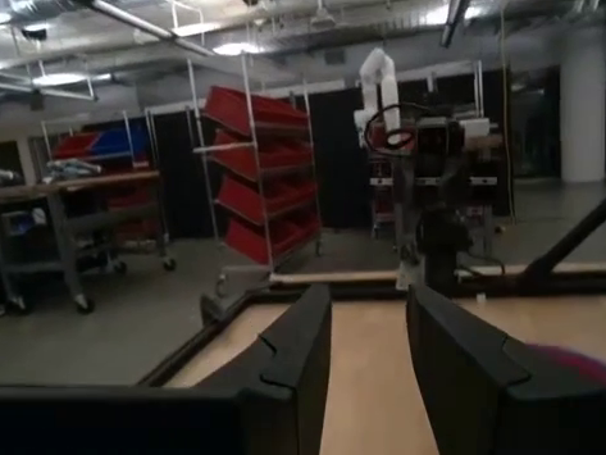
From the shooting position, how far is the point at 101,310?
3.331 m

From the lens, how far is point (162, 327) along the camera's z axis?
9.236 feet

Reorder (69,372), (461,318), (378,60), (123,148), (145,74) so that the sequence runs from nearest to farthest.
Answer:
1. (461,318)
2. (69,372)
3. (378,60)
4. (123,148)
5. (145,74)

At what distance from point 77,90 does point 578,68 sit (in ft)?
20.120

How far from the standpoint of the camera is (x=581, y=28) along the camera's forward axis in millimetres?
4605

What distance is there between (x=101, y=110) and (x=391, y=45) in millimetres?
3694

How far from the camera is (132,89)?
529.1cm

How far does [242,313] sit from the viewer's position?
30.87 inches

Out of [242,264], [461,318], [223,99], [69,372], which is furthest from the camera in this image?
[242,264]

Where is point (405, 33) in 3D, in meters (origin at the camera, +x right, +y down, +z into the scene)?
(1.248, -2.346, 4.949)

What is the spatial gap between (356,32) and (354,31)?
3.5cm

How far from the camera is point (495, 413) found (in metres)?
0.061

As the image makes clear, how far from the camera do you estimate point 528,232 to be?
3.613 metres

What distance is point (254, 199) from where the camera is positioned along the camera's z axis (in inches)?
122.79

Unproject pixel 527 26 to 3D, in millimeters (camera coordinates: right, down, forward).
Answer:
(2653, -2383, 4694)

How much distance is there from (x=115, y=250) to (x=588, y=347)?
448.3cm

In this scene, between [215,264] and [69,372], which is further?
[215,264]

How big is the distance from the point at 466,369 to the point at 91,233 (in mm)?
4215

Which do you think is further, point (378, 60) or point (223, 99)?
point (223, 99)

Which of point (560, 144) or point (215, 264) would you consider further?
point (560, 144)

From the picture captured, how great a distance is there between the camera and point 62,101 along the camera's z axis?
545.9cm

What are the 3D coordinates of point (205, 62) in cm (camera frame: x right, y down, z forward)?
(-115.4, -198.1, 508.5)

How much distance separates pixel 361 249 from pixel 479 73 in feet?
6.956
